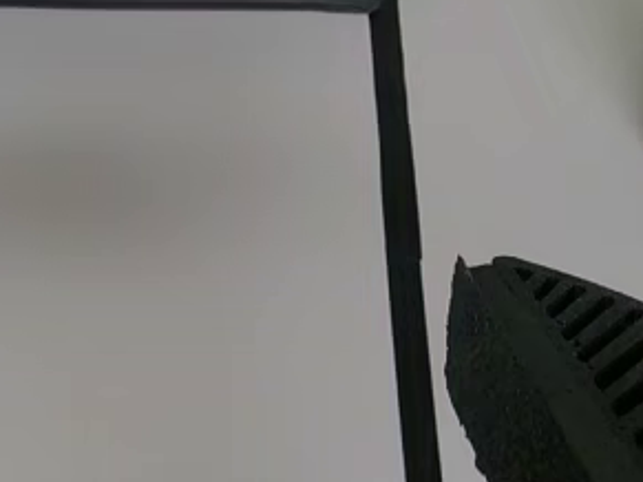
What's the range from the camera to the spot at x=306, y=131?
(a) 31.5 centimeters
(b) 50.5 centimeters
(b)
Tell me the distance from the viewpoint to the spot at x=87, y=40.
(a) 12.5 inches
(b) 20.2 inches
(b)
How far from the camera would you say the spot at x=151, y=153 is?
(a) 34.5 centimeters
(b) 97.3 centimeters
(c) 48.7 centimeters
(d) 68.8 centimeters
(c)
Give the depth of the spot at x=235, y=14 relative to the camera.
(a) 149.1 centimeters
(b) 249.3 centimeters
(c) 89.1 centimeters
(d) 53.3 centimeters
(d)
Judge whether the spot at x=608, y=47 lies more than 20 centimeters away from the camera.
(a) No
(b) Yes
(b)
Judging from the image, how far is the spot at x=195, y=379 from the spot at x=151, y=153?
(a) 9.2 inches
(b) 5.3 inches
(b)
